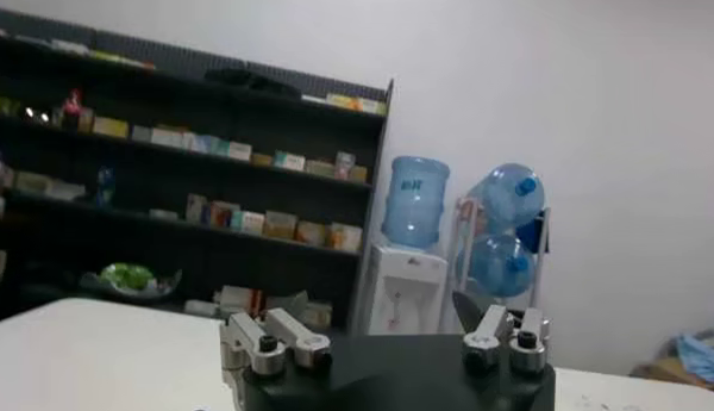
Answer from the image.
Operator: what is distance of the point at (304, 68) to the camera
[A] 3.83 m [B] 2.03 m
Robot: [B]
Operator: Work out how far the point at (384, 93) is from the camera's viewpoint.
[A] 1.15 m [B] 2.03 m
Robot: [B]
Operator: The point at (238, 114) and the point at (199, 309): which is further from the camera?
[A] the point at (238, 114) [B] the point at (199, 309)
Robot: [A]
